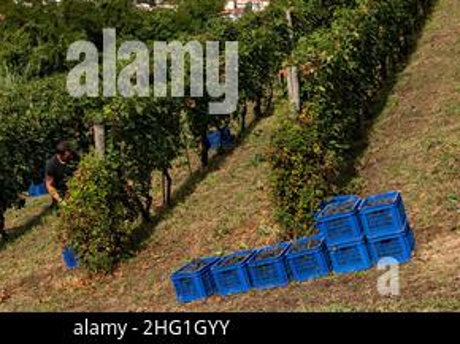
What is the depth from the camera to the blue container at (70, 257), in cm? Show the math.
Edges: (65, 246), (73, 268)
Physical size parallel to the image plane ≈ 27.6 cm
Size in pixels = √((73 − 65)² + (268 − 246)²) = 23 px
Focal length ≈ 870 px
Distance = focal length × physical size / size in pixels = 870 × 27.6 / 23 = 1044.0 cm
